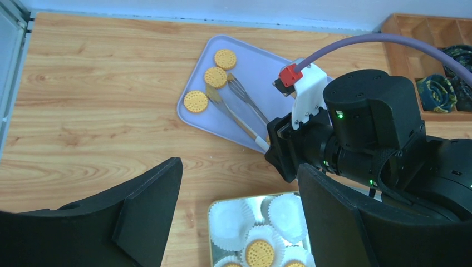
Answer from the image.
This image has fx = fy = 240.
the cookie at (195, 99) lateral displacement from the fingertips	left: 9.4 centimetres
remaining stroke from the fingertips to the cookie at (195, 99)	28.1 centimetres
